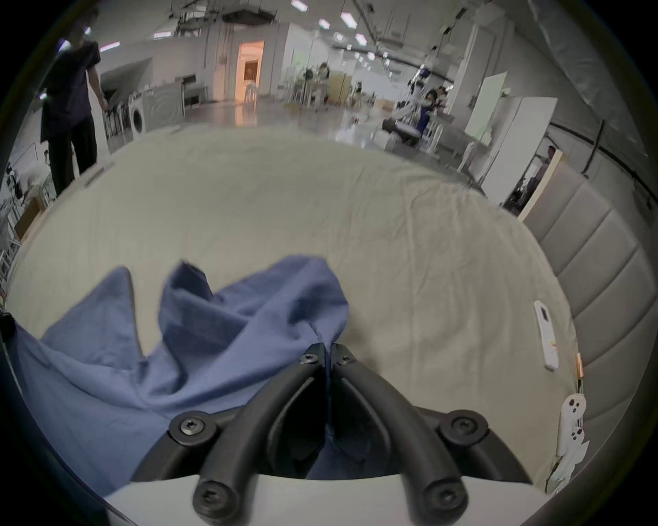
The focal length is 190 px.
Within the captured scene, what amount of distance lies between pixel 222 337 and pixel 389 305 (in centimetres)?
16.6

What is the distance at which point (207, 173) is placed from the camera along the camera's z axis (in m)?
0.31

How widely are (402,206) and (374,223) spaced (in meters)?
0.10

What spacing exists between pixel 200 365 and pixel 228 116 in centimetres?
466.7

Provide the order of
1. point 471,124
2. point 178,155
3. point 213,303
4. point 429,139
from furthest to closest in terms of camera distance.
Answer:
point 429,139, point 471,124, point 178,155, point 213,303

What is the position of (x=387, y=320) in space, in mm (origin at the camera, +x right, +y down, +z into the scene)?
(60, 59, 189)

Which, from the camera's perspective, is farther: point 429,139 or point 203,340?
point 429,139

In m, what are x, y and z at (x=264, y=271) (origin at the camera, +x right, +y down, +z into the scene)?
(-0.064, 0.008, 0.185)

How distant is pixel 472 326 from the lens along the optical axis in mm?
199

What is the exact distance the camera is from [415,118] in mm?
2655

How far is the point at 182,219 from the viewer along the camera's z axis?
22.4 cm

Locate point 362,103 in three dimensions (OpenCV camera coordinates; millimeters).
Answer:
(995, -4778, 4506)

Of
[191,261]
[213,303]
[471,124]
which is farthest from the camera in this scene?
[471,124]

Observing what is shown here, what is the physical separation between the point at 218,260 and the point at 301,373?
0.17m

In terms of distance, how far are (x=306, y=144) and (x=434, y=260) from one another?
0.45m

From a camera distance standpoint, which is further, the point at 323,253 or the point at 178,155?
the point at 178,155

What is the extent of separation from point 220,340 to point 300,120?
388.5 cm

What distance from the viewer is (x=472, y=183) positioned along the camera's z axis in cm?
238.9

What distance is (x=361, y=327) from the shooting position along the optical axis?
0.18 metres

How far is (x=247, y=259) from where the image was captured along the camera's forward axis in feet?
0.67

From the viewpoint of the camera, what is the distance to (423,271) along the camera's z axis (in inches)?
9.57

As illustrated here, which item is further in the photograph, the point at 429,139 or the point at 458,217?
the point at 429,139

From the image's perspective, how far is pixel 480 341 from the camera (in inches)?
7.33
